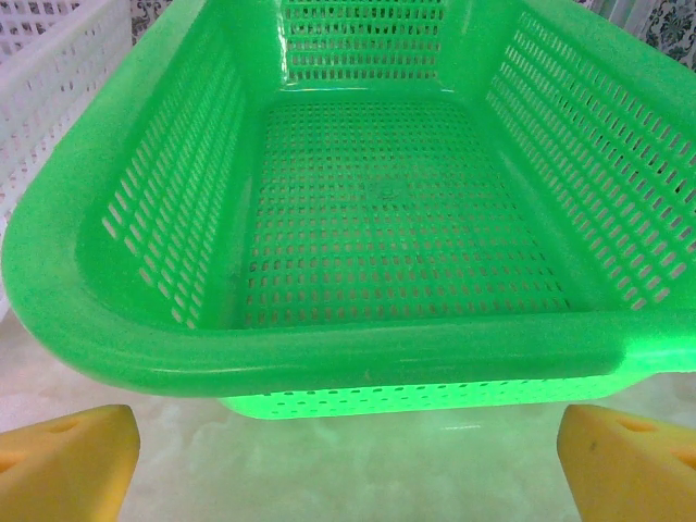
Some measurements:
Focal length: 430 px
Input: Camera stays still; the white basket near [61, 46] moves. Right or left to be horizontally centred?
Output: right
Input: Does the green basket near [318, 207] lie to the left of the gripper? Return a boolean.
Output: true
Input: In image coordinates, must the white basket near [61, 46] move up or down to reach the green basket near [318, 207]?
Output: down
